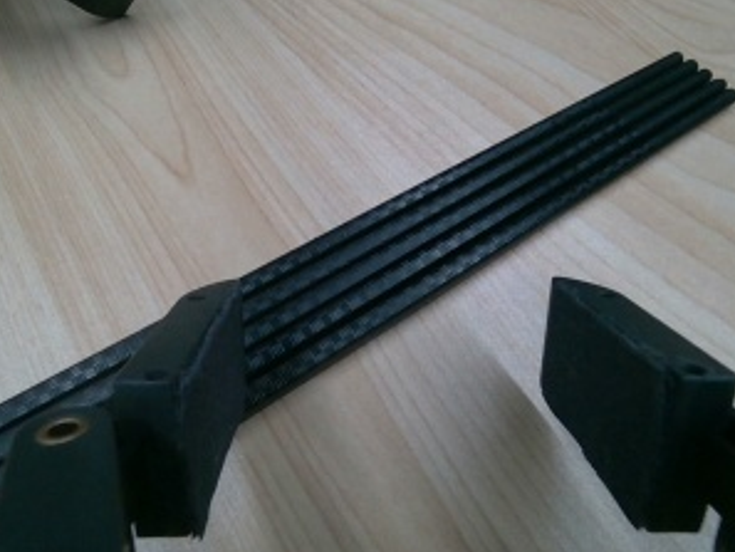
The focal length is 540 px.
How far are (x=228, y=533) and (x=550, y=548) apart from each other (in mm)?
59

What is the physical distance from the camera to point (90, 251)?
128 mm

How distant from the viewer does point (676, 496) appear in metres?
0.068

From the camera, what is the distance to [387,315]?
11.9cm

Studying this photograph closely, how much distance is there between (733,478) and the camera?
0.064 meters

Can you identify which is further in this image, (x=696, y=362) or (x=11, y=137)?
(x=11, y=137)

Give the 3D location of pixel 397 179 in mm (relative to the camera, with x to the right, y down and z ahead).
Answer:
(8, -25, 139)

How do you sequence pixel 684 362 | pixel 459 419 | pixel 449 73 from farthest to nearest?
pixel 449 73 > pixel 459 419 > pixel 684 362

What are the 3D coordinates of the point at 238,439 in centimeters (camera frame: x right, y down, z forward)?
(-2.6, 3.3, 10.7)

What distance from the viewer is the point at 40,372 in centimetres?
11.3

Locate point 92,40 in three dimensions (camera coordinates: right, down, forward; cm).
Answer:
(-8.8, -7.5, 16.7)

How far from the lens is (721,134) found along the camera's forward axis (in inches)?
5.83

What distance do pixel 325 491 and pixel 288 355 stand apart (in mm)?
28

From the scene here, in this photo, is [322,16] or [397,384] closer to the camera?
[397,384]

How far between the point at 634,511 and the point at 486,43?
14.0 centimetres

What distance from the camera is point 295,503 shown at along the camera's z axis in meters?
0.101

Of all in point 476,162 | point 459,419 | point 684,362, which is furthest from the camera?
point 476,162

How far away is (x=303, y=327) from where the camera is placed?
0.116 metres

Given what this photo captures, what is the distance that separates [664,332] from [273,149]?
105mm

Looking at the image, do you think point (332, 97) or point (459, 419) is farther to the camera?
point (332, 97)

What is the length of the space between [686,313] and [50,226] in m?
0.152

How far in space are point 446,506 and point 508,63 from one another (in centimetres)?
12.5

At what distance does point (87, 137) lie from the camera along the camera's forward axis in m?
0.147
